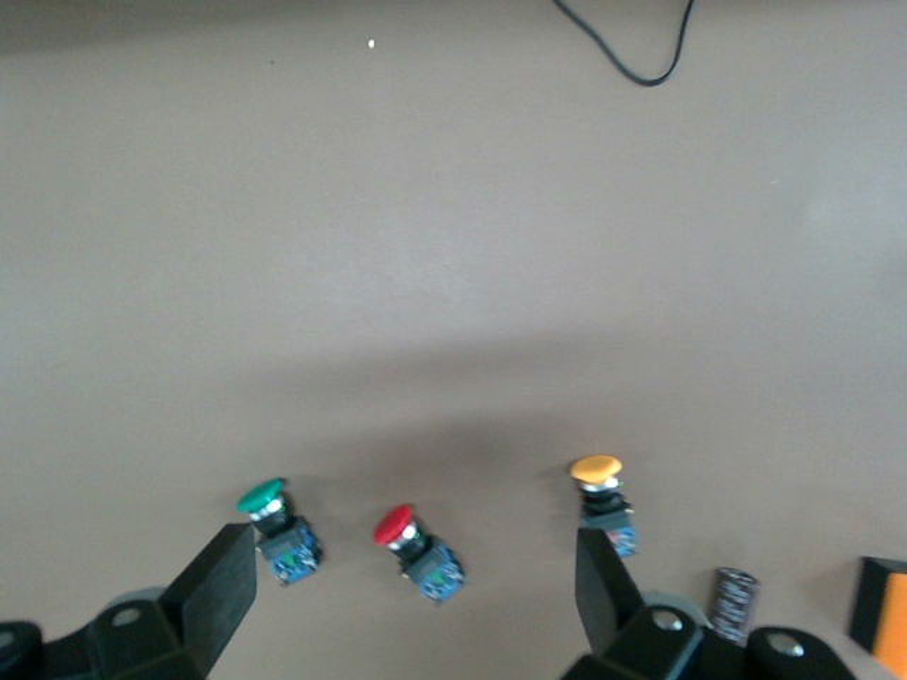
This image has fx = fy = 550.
| the red-capped button fingertip range | 0.29 m |
| TCP advance needed to reach the green cap | 0.26 m |
| the green cap sideways distance from gripper | left 0.14 m |
